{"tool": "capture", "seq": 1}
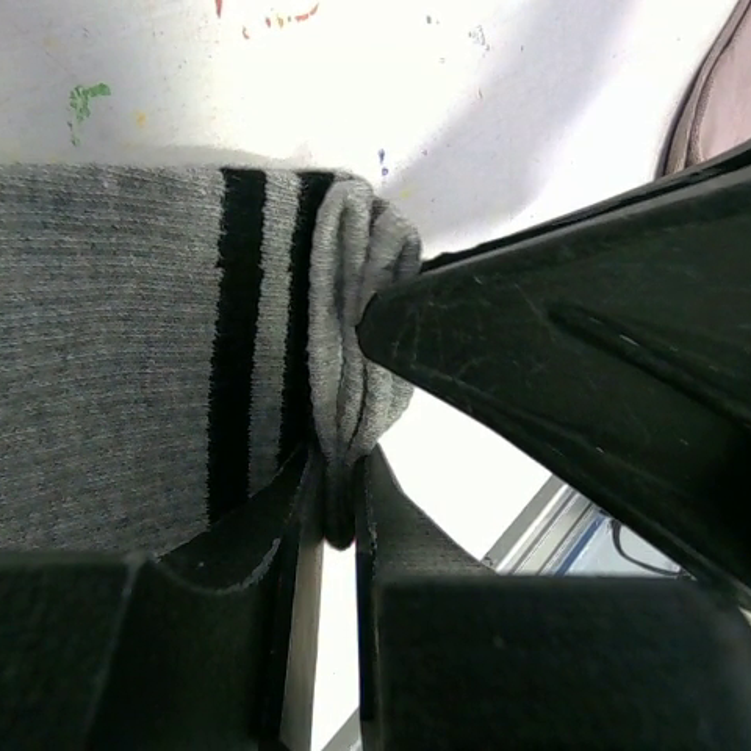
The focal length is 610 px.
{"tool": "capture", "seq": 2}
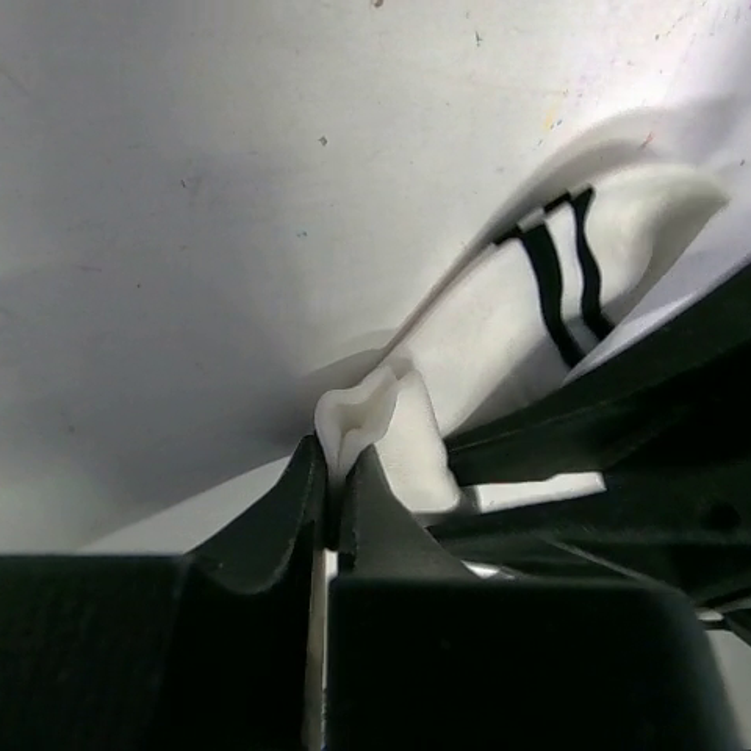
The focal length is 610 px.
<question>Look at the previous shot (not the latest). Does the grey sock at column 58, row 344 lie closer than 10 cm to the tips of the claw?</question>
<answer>yes</answer>
